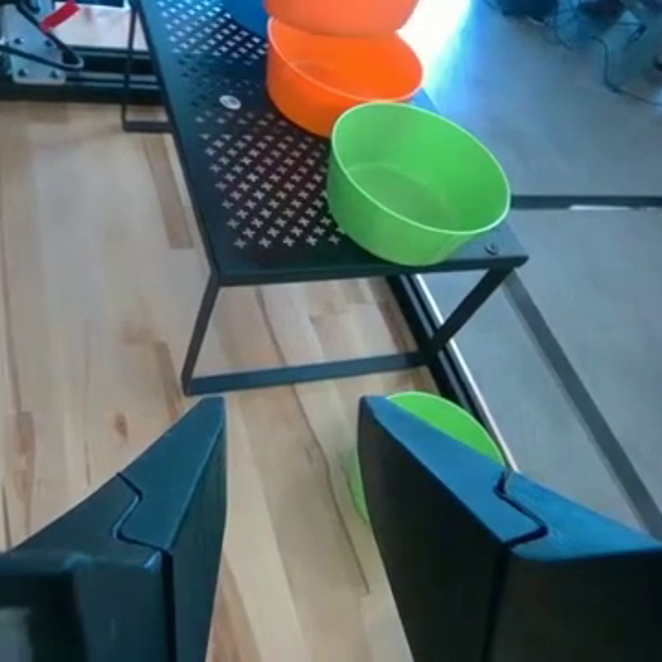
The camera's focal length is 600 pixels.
Distance and direction, both horizontal and vertical, from the gripper's aim to the green bowl located at x=418, y=184 in meters? Leave out the unit. Count right and down as positive. Answer: [0.109, -0.001]
Is the tool tip left of the orange bowl located at x=331, y=57? Return a boolean. Answer: true
How far is the orange bowl located at x=331, y=57 beyond where the jaws currently end, along the gripper axis in meters? Leave out the unit. Answer: 0.412
Please tell me if, in the camera image, the end effector must shift up or down to be aimed at the orange bowl located at x=331, y=57. Answer: up
